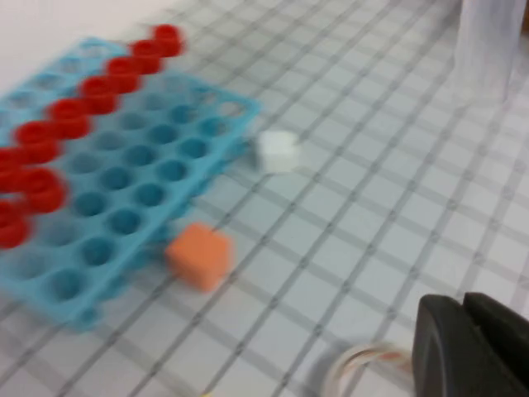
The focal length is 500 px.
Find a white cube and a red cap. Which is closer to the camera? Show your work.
White cube: pixel (278, 150), depth ≈ 48.8 cm
Red cap: pixel (69, 112), depth ≈ 38.9 cm
Depths: 38.9 < 48.8
Answer: red cap
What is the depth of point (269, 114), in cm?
57.0
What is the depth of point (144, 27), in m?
0.68
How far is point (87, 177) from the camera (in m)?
0.42
